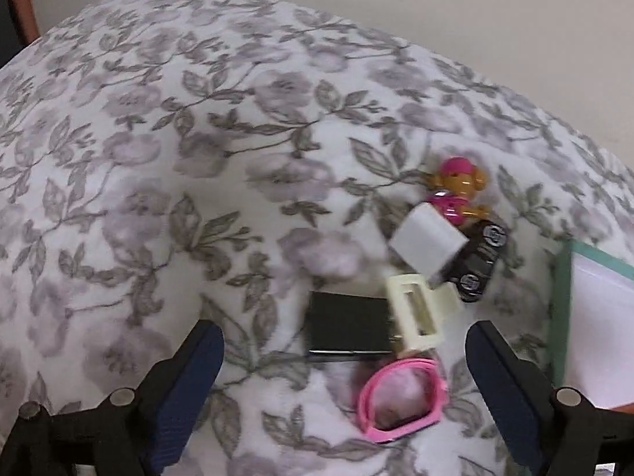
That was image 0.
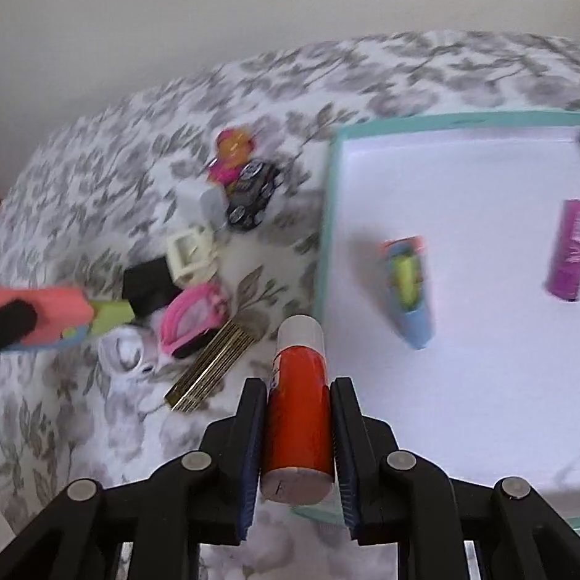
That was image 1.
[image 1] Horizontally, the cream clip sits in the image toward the left.
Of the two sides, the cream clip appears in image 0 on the right.
